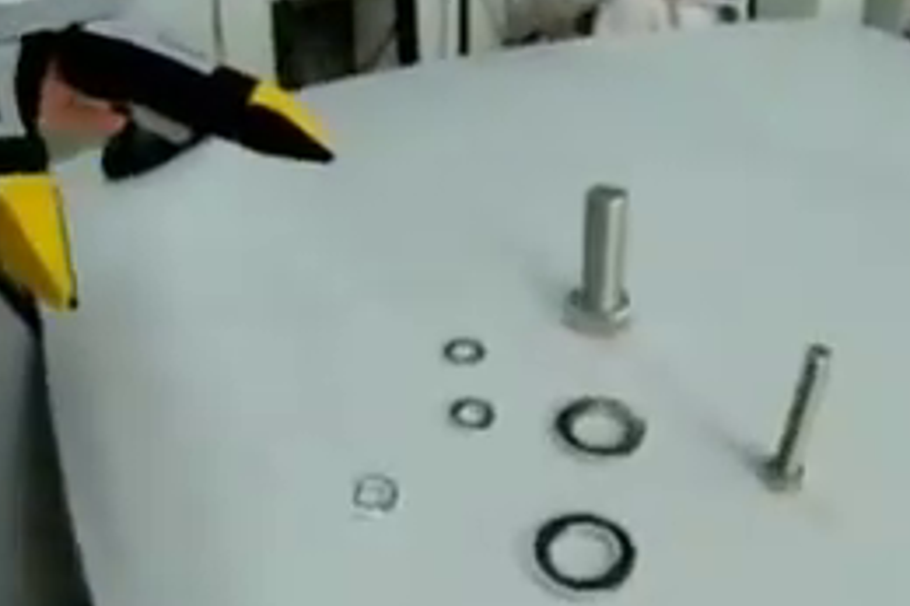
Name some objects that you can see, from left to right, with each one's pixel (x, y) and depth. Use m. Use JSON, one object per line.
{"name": "silver metal bolt", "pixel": [600, 303], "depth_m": 0.337}
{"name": "silver metal bolt", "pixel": [782, 471], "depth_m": 0.265}

